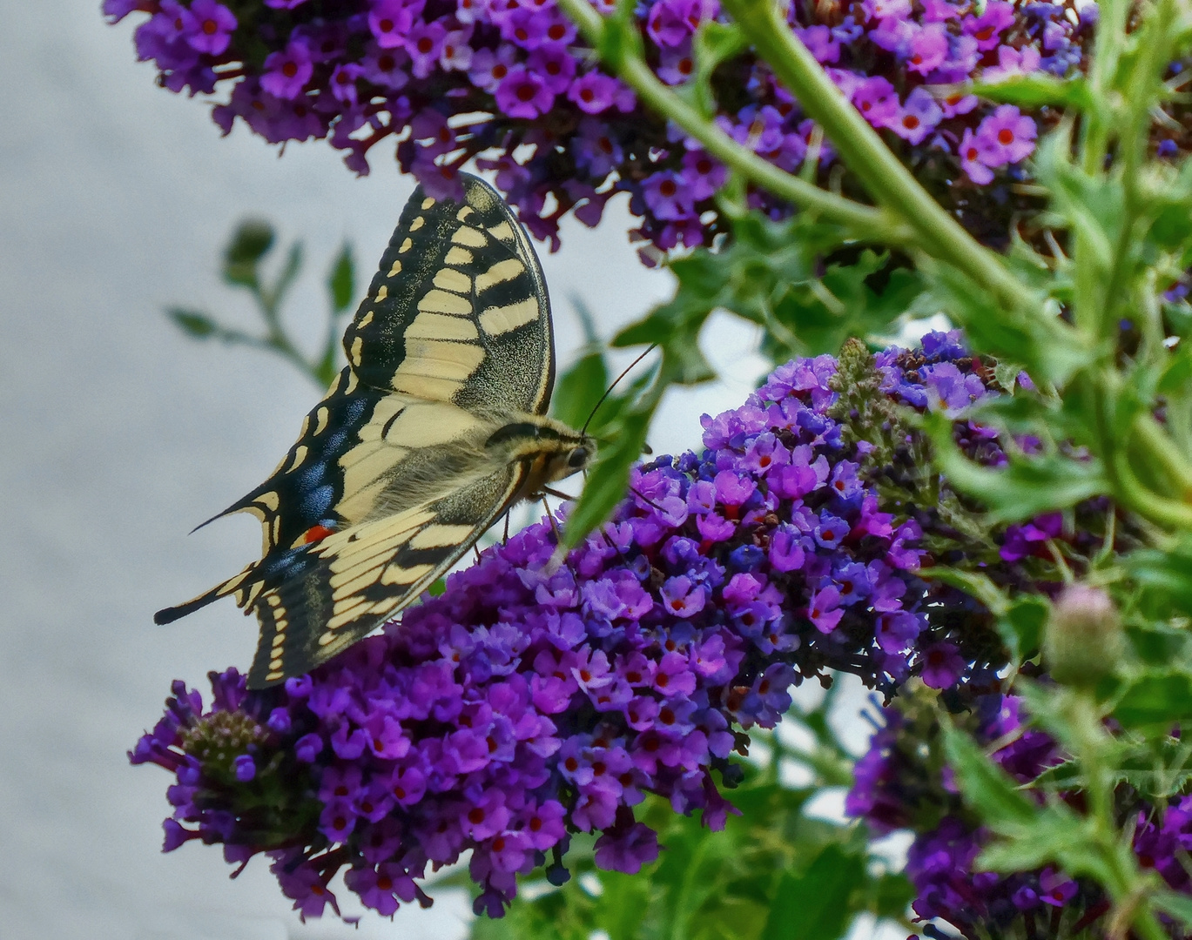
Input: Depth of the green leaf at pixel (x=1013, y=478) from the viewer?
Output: The green leaf at pixel (x=1013, y=478) is at a depth of 19.1 cm.
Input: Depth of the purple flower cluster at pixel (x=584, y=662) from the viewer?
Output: The purple flower cluster at pixel (x=584, y=662) is at a depth of 24.2 cm.
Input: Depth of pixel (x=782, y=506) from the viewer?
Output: Pixel (x=782, y=506) is at a depth of 25.2 cm.
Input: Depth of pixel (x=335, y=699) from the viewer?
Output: Pixel (x=335, y=699) is at a depth of 23.4 cm.
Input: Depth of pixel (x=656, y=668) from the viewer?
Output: Pixel (x=656, y=668) is at a depth of 24.3 cm.
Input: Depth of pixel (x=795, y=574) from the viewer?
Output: Pixel (x=795, y=574) is at a depth of 24.9 cm.
